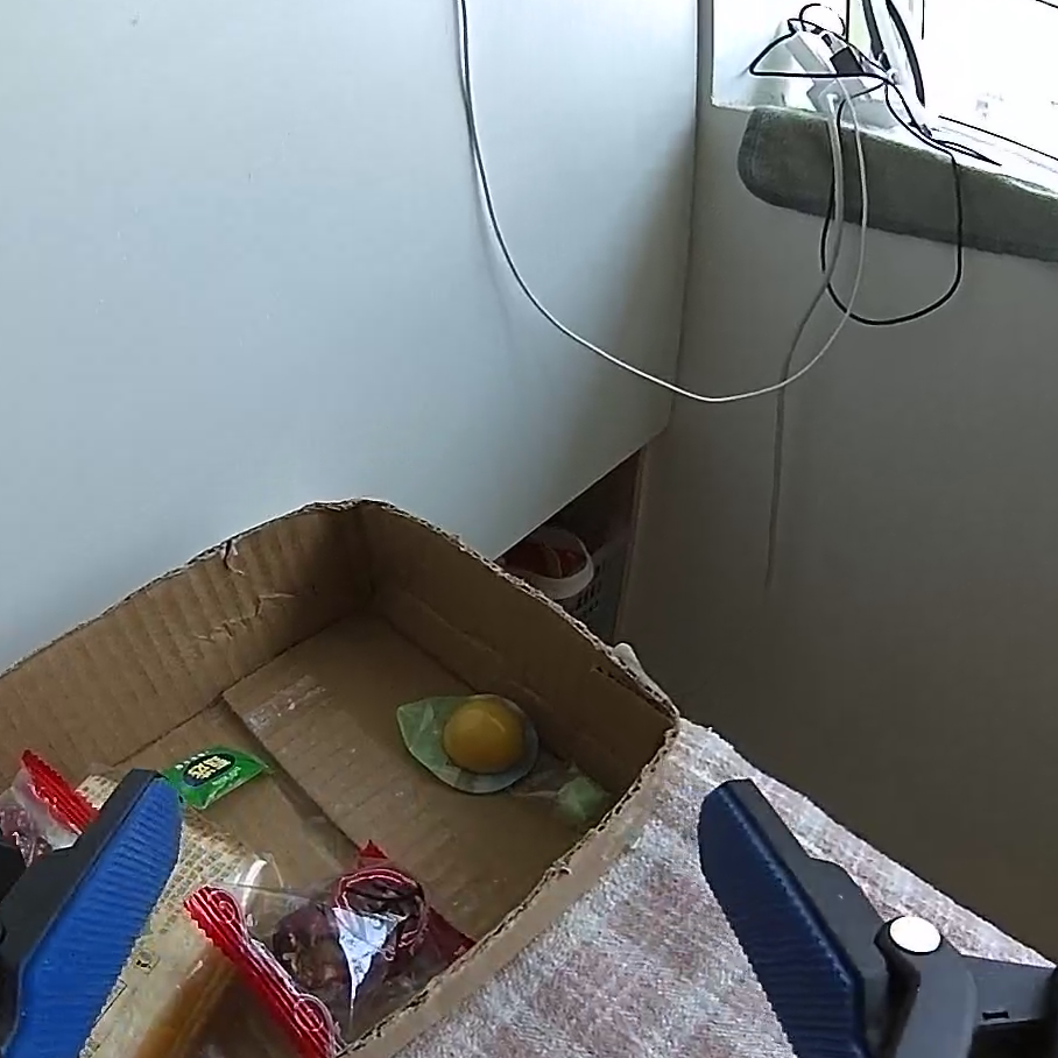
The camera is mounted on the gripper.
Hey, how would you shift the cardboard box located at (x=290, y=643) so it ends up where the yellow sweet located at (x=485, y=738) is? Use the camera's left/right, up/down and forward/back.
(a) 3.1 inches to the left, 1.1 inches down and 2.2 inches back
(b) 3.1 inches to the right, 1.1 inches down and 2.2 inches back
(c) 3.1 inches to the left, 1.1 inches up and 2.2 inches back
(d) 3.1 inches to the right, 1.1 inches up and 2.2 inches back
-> b
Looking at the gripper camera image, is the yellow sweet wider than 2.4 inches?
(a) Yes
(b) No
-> b
